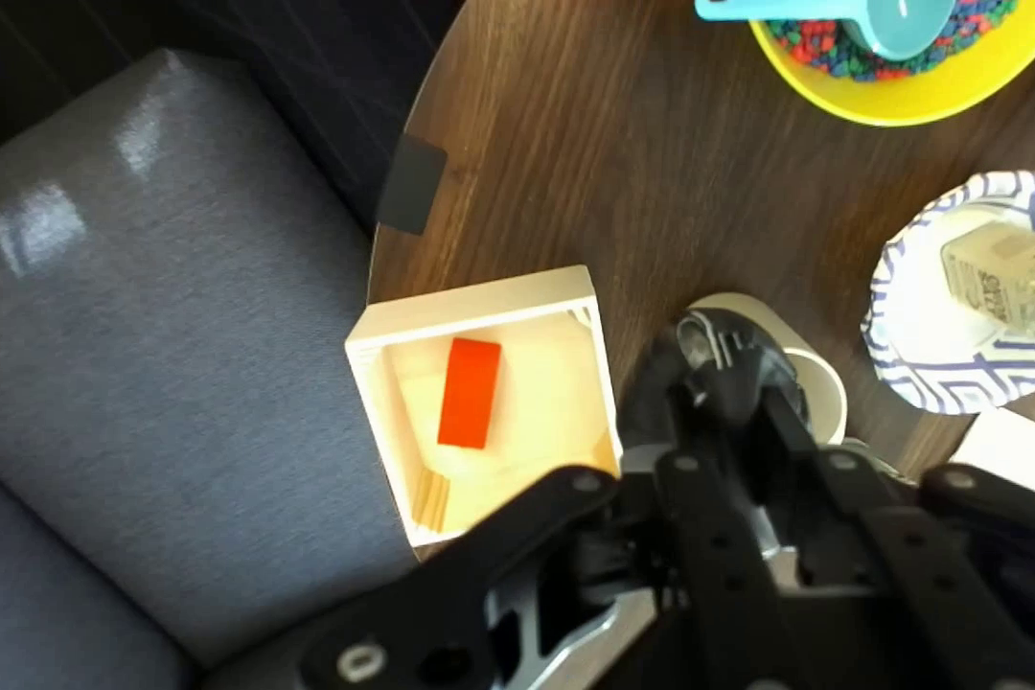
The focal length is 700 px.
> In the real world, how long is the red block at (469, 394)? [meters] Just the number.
0.065
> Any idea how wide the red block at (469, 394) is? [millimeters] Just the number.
30
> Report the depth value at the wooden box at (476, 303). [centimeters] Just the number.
38.9
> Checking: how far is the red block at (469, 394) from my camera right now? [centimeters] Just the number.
41.7
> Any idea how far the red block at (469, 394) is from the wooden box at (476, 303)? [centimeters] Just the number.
6.0
